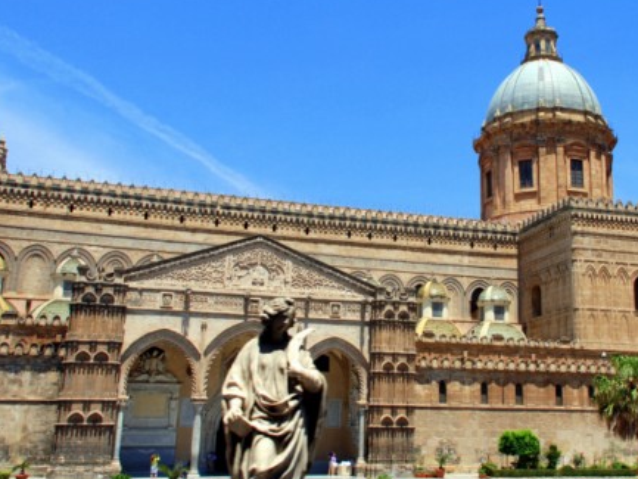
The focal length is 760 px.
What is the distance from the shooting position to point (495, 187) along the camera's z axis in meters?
54.5

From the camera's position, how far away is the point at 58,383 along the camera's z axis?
3317 centimetres

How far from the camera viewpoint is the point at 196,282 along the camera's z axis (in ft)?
115

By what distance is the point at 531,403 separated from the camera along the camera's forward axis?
37367mm

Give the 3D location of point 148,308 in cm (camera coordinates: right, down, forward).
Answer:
(-731, 298, 3415)

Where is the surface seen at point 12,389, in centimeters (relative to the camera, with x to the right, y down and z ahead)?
(-1235, 610, 3282)

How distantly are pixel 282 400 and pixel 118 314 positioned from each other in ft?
92.4

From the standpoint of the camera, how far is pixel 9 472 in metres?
31.4

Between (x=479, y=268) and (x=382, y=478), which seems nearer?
(x=382, y=478)

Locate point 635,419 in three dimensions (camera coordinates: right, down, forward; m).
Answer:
(11.79, 6.71, 27.27)

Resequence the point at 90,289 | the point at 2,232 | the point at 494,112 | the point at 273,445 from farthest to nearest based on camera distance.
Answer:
the point at 494,112
the point at 2,232
the point at 90,289
the point at 273,445

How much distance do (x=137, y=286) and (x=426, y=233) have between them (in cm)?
2080

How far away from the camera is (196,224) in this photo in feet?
149

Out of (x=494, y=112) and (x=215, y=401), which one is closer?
(x=215, y=401)

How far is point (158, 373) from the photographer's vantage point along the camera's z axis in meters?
46.6

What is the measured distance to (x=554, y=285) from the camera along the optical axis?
148ft

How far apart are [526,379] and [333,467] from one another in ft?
35.3

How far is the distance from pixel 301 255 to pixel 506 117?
971 inches

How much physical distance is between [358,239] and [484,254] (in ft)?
28.2

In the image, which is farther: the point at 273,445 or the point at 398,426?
the point at 398,426

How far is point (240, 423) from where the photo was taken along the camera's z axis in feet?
21.4

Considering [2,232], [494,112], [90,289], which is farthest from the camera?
[494,112]

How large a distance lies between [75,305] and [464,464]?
19.0 metres
